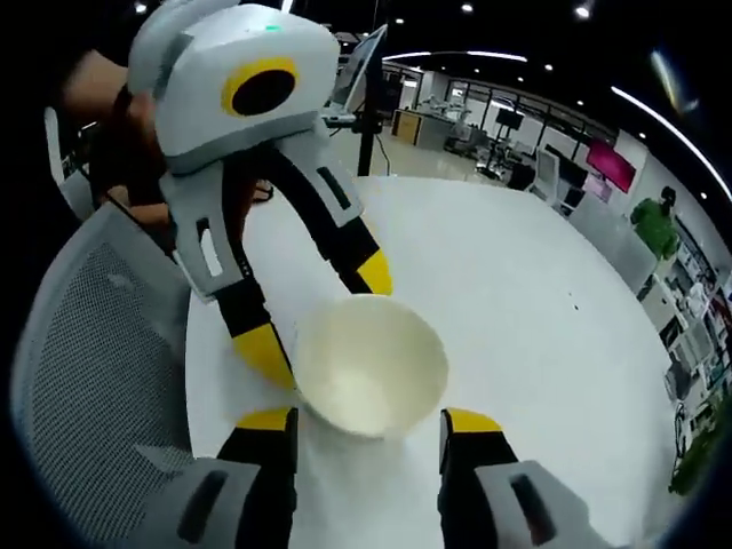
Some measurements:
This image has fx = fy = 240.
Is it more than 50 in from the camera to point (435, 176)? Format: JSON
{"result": true}
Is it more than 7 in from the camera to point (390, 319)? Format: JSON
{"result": false}
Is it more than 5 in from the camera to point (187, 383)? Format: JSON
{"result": true}
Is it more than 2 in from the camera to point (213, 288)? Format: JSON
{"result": true}
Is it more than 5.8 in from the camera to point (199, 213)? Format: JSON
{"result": false}
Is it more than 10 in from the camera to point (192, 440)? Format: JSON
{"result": false}
